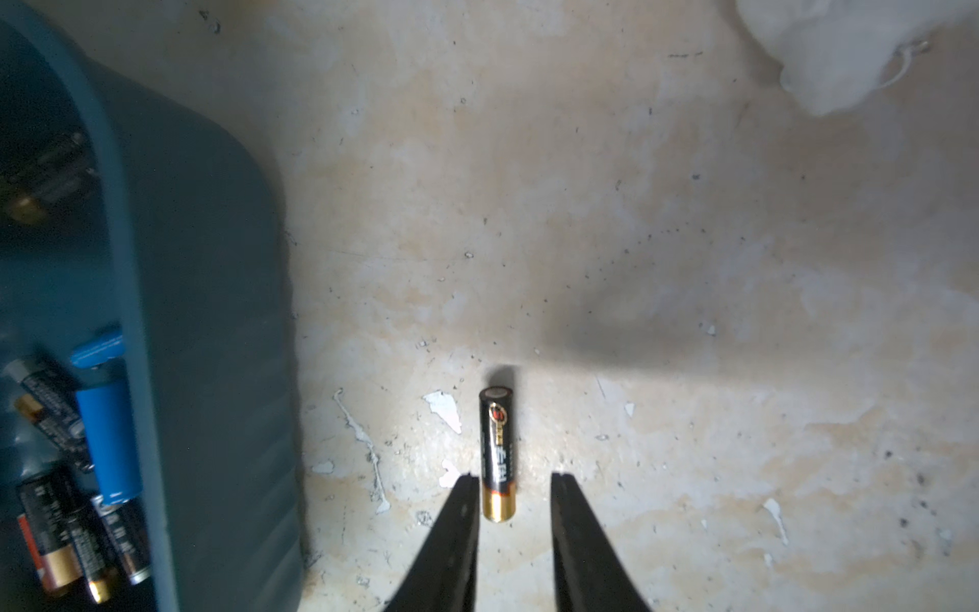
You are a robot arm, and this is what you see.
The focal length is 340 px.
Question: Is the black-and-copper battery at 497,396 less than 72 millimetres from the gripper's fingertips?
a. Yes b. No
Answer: a

